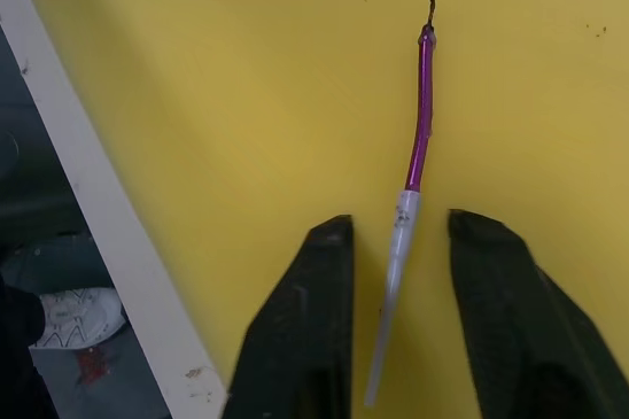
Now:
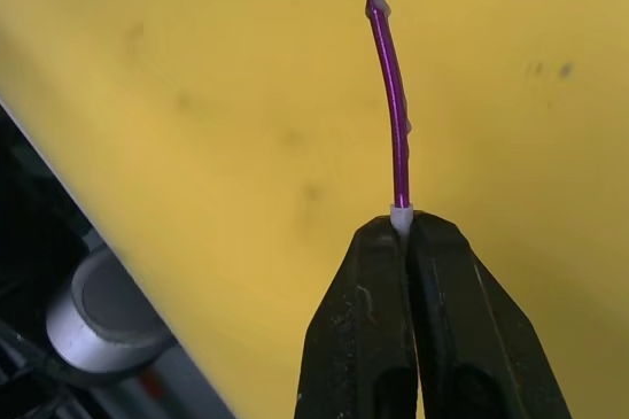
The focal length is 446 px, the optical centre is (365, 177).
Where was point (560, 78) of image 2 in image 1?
out of view
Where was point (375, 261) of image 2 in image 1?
on the gripper
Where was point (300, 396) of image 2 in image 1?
on the gripper
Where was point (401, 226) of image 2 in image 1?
on the gripper
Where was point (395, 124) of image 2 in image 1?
moved
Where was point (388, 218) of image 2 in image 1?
on the gripper
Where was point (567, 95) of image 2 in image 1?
out of view
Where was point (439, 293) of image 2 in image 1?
on the gripper
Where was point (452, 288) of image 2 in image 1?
on the gripper
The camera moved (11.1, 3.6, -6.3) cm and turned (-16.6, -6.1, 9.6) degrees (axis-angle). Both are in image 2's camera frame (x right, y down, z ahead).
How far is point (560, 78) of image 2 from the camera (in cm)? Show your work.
In image 1: out of view, so can't triangulate
Estimated depth ≈ 14.4 cm
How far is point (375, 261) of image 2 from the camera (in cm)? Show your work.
In image 1: it moves with the camera, so can't triangulate
Estimated depth ≈ 7.5 cm
